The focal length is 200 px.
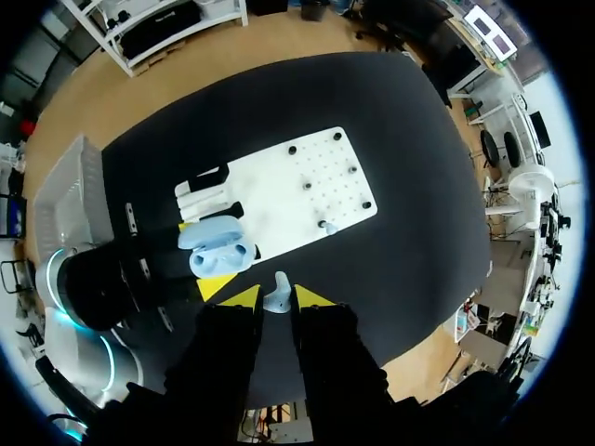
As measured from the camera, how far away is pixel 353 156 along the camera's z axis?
11.89 inches

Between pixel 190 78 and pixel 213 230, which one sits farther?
pixel 190 78

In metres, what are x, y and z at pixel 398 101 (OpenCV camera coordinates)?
(0.245, -0.249, 0.320)

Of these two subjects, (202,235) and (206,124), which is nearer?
(202,235)

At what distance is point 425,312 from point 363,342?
154 mm

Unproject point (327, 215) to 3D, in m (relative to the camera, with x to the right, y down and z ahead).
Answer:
(0.065, -0.003, 0.295)

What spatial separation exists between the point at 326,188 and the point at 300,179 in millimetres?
42

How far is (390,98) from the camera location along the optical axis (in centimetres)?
31.9

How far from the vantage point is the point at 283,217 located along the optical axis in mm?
290

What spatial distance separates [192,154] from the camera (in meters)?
0.292

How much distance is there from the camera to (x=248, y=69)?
1.000 feet

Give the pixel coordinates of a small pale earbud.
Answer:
[277, 295]

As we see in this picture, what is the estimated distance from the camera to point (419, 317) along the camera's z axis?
30.3cm

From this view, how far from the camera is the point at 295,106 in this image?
30.5 cm

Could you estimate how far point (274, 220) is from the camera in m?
0.290

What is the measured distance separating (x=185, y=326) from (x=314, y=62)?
56.9cm

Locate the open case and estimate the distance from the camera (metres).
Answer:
[220,252], 0.134 metres

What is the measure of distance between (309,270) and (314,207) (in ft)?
0.319

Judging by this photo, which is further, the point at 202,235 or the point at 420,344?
the point at 420,344
